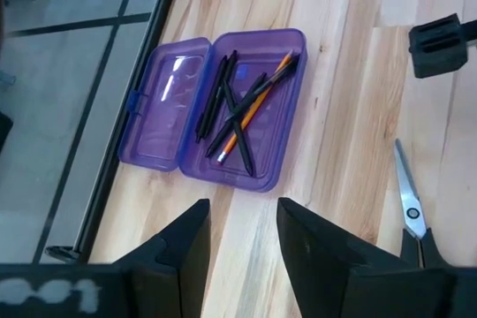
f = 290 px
Query: In a per-half count of items, which half's total, left or right, does the scissors located at x=421, y=255 not add to?
Result: Left.
Query: If crop_x is updated from the orange pencil located at x=256, y=105's center x to the scissors located at x=421, y=255's center x, does the crop move toward the right or left?
Result: Right.
Query: For someone standing across from the camera and looking straight back at it, is the scissor blade located at x=413, y=215 to the left or right of the orange pencil located at x=256, y=105?
Result: Left.
